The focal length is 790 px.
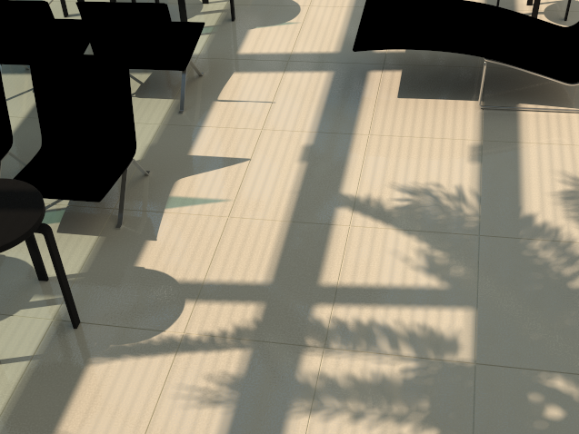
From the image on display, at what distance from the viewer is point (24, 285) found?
4.93 m

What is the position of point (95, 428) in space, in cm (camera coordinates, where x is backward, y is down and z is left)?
(-398, 109, 101)

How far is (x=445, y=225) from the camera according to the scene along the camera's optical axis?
526 centimetres

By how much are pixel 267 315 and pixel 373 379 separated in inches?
30.6

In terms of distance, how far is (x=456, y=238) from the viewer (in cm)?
515

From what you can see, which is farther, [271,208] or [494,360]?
[271,208]

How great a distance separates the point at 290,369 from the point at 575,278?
1.83 m

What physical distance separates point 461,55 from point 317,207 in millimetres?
2445

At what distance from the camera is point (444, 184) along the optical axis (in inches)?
222

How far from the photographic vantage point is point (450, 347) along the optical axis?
4373 mm

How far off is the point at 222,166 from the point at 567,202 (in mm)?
2392

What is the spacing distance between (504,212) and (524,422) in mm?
1773

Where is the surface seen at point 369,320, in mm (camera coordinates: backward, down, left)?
(-4572, 593, -463)

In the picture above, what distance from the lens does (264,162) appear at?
5950 millimetres

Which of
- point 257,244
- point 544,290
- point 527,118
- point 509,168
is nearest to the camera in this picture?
point 544,290

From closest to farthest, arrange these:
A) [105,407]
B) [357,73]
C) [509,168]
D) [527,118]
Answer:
[105,407] → [509,168] → [527,118] → [357,73]

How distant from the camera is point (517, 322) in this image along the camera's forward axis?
451cm

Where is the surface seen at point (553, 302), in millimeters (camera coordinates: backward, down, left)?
(-4635, 499, -1517)

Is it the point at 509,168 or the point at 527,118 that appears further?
the point at 527,118

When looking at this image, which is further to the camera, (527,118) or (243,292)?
(527,118)

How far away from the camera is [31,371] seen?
432 cm

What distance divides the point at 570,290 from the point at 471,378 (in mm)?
956

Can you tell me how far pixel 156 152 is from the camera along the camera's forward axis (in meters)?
6.13
